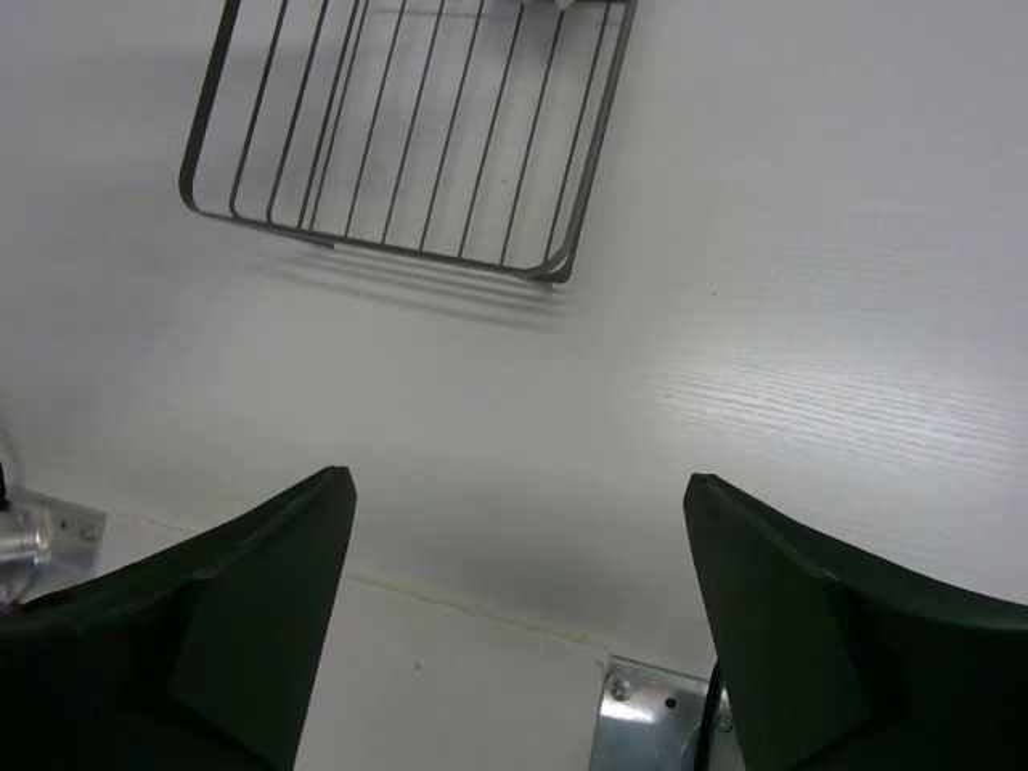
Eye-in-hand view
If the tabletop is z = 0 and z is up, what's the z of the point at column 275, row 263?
0 mm
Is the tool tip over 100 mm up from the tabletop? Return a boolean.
true
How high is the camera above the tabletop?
410 mm
